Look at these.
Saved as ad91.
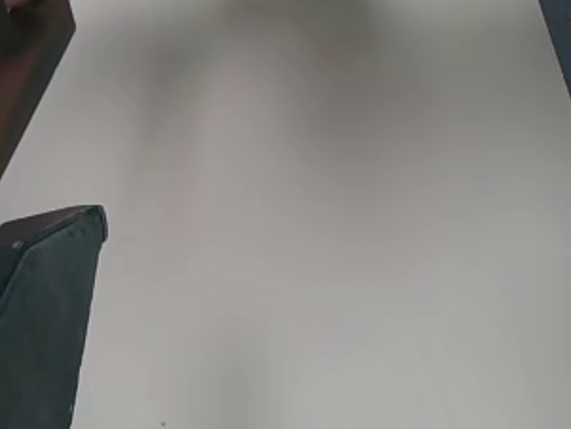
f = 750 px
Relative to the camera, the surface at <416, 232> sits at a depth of 261 mm.
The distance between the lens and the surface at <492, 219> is 263 mm.
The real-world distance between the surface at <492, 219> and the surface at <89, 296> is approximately 192 mm.
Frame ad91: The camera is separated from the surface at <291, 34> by 340 mm.
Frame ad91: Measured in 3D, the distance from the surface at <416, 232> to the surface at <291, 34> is 127 mm.
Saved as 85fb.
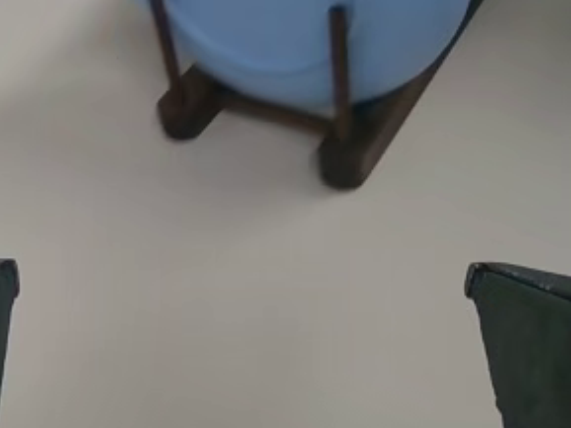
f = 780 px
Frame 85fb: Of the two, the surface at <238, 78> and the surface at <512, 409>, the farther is the surface at <238, 78>.
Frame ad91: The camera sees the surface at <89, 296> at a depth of 99 mm.
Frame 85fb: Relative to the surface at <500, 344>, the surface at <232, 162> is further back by 292 mm.
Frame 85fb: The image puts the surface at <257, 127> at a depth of 410 mm.
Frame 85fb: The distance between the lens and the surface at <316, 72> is 345 mm.
